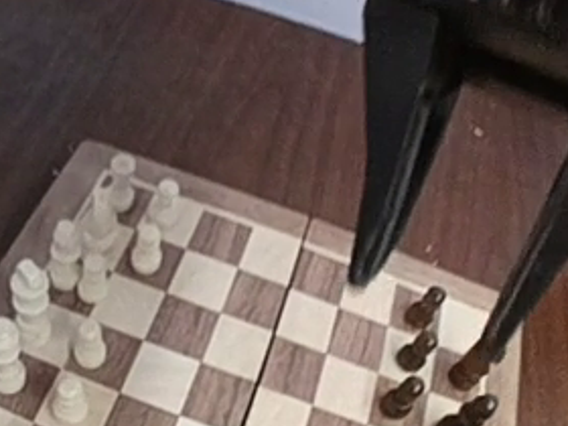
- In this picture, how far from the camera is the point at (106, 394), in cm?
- About 29.9 cm
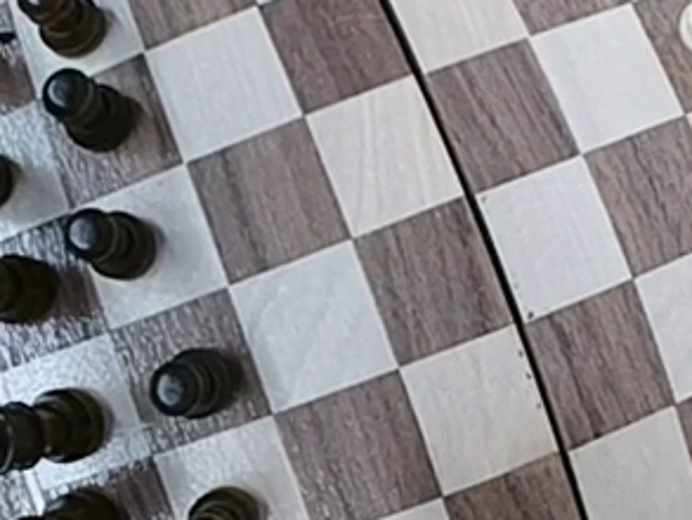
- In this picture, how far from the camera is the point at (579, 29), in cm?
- About 18.5 cm
